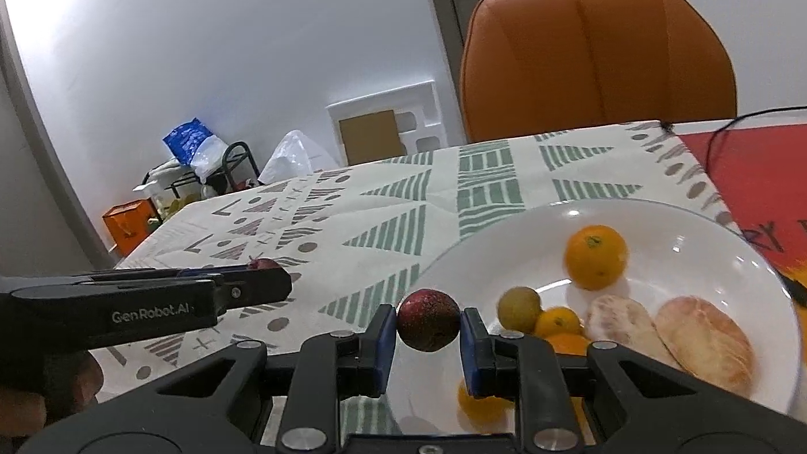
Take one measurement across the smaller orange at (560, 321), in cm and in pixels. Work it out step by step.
Actual size ≈ 2.3 cm
Edges: (535, 324), (579, 319)
Apparent size = √((579 - 535)² + (324 - 319)²) = 44 px
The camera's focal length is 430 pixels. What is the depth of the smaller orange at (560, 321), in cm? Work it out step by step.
Distance from the camera = focal length × actual size / apparent size = 430 × 2.3 / 44 = 22.5 cm
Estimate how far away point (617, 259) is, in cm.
23.0
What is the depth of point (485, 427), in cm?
18.4
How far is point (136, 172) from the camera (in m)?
2.077
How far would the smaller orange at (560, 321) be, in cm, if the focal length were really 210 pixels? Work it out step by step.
Distance from the camera = focal length × actual size / apparent size = 210 × 2.3 / 44 = 11.0 cm
